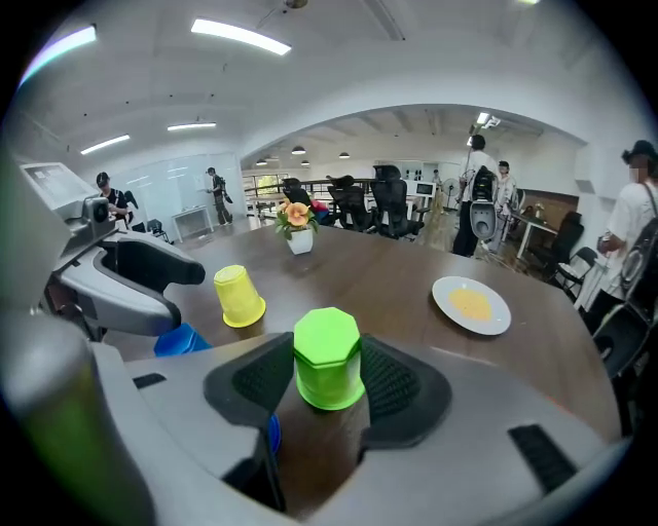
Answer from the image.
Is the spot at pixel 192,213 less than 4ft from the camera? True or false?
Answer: False.
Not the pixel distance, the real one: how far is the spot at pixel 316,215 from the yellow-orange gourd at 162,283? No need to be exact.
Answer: Not in frame.
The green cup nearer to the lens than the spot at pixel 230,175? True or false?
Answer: True.
